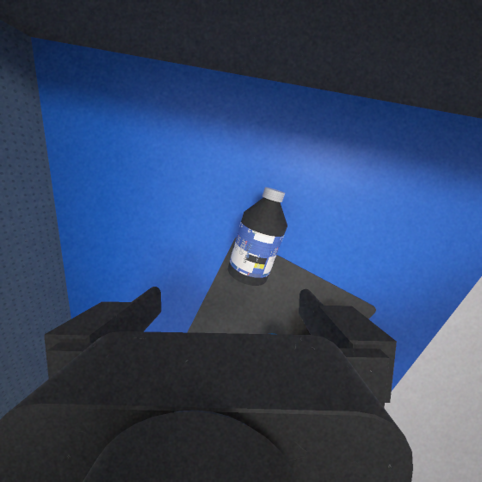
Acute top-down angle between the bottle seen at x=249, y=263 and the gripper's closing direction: 75°
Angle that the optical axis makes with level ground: 68°
